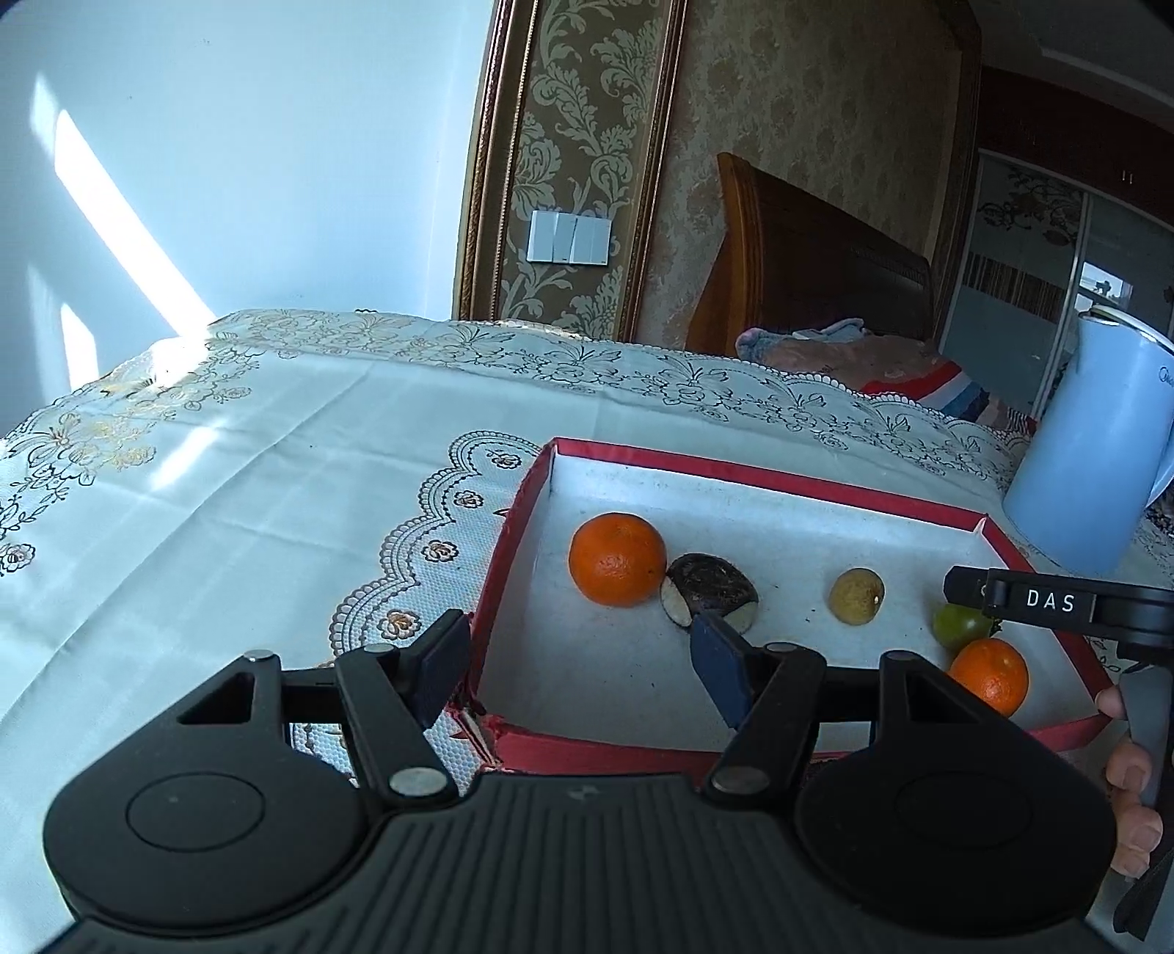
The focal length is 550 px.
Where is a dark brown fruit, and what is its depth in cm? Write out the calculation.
Pixel: (710, 591)
Edges: (660, 590), (757, 595)
Size in the image = √((757 − 660)² + (595 − 590)²) = 97 px
Real size ≈ 4.3 cm
Depth = focal length × real size ÷ size in the image = 550 × 4.3 ÷ 97 = 24.4 cm
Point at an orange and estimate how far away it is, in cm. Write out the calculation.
Pixel: (618, 560)
Edges: (567, 559), (666, 559)
Size in the image = 666 − 567 = 99 px
Real size ≈ 4.3 cm
Depth = focal length × real size ÷ size in the image = 550 × 4.3 ÷ 99 = 23.9 cm
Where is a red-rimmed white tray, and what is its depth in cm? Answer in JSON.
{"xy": [771, 481], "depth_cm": 31.5}
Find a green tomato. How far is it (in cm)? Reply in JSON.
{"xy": [960, 624], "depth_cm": 22.8}
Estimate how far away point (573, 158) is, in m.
0.82
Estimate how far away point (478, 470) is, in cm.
33.6
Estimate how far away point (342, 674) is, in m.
0.09
